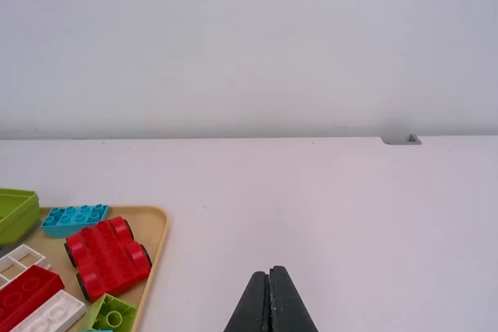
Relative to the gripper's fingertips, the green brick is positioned 128mm to the left, 151mm down and 110mm forward.
